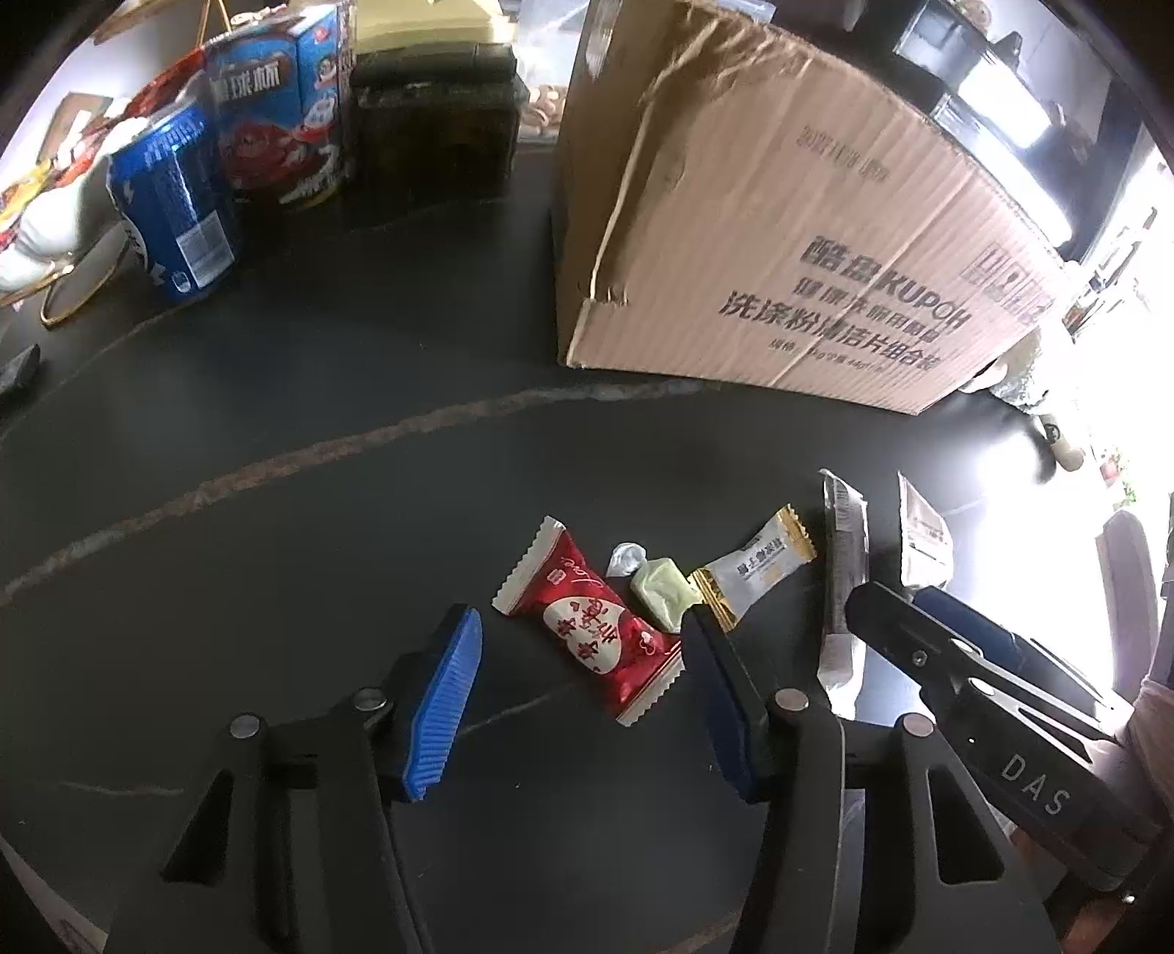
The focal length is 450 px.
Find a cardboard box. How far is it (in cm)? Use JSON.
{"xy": [768, 220], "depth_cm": 10.8}
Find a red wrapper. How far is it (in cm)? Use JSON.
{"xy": [552, 584], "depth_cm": 13.7}
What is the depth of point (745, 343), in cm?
16.9
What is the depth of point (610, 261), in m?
0.127
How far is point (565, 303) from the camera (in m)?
0.174
